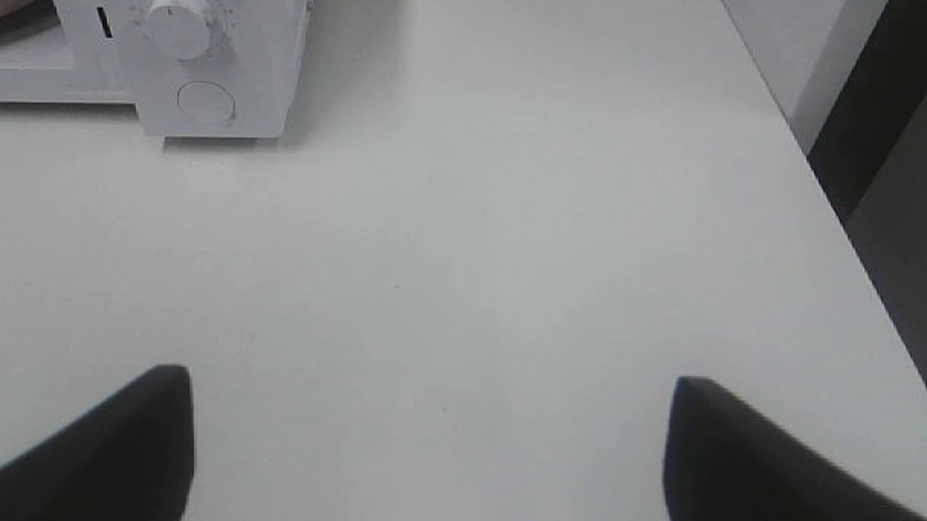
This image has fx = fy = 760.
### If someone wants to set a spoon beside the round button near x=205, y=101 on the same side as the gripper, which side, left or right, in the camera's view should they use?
right

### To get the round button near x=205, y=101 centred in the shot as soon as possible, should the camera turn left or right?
left

